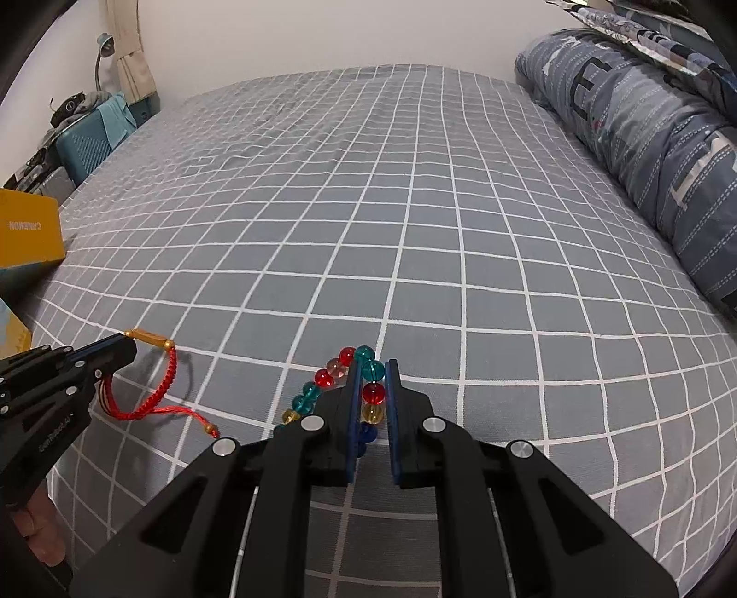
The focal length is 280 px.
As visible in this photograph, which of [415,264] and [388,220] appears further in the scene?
[388,220]

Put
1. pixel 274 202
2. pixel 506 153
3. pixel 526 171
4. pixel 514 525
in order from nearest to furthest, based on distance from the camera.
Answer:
pixel 514 525
pixel 274 202
pixel 526 171
pixel 506 153

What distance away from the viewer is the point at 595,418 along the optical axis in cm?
12.1

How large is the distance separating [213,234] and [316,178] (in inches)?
5.60

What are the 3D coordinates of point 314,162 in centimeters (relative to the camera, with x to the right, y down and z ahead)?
(-8.5, -19.0, 35.2)

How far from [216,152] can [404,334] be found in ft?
1.651

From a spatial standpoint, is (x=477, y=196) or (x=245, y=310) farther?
(x=477, y=196)

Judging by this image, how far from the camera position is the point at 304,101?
1.874ft

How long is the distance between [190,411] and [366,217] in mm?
215

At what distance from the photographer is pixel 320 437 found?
0.219ft

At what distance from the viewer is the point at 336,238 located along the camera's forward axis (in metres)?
0.235

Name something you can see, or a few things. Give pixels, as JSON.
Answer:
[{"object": "multicoloured bead bracelet", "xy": [318, 391]}, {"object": "yellow box", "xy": [28, 235]}]

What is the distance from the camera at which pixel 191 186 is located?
0.337m

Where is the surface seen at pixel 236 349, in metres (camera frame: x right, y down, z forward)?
(-0.089, 0.031, 0.162)

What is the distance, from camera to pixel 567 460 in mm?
109

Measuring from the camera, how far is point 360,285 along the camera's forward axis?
19.7 centimetres

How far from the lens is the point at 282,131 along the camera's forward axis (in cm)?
45.1

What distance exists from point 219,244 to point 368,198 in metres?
0.157
